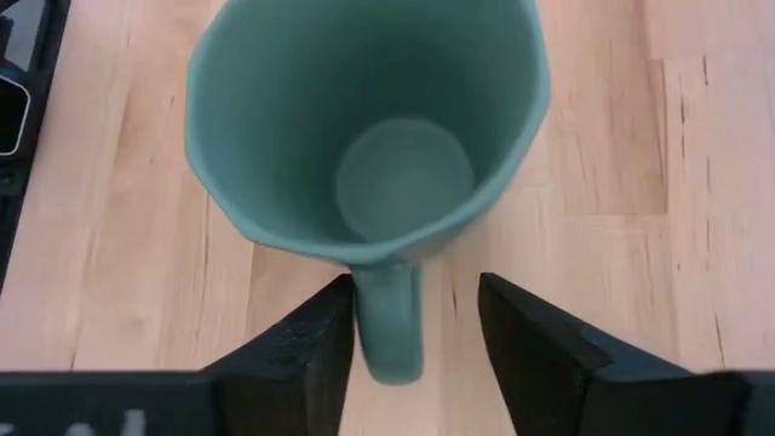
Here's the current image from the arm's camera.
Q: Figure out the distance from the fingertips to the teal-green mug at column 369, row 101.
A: 3.6in
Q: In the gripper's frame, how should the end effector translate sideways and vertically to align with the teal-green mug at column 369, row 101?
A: left: 0.7in; up: 1.8in
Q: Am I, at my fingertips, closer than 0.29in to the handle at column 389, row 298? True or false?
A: false
